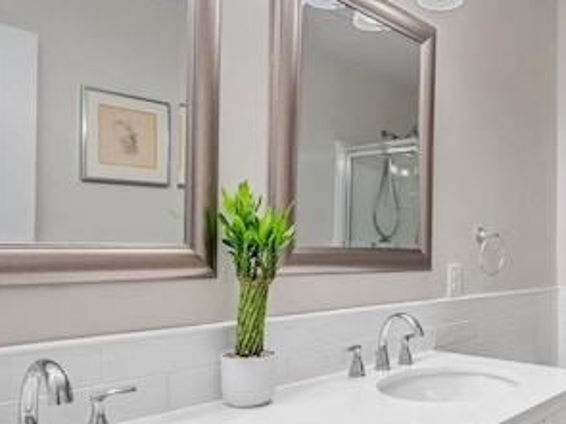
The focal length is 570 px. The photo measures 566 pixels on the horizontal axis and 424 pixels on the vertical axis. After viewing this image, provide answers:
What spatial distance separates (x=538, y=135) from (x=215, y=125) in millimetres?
1651

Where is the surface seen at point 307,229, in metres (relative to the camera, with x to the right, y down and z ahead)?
(0.07, 0.05, 1.47)

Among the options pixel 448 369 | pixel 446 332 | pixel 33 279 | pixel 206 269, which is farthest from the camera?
pixel 446 332

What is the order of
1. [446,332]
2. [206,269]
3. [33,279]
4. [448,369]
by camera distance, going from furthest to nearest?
1. [446,332]
2. [448,369]
3. [206,269]
4. [33,279]

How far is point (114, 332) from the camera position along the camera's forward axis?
1.15 m

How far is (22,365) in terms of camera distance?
102cm

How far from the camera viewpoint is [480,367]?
150 centimetres

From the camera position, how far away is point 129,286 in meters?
1.18

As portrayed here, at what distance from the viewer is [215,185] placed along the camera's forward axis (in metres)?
1.30

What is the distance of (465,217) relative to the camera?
1.93m

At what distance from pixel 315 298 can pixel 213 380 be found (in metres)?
0.36

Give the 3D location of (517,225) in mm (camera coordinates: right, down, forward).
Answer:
(960, 52, 2186)

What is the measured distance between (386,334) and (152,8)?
0.97 m

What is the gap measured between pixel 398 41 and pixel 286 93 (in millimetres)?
510

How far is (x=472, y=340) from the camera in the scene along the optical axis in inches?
74.5

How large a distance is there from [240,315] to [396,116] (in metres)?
0.82

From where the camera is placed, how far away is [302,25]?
1.48 m

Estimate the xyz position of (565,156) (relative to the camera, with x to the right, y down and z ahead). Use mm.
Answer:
(1319, -268, 2467)

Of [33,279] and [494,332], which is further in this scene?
[494,332]

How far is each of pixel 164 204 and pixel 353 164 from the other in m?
0.58

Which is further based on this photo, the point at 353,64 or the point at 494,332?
the point at 494,332

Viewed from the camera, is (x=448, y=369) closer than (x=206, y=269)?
No

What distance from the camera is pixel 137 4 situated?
123 cm
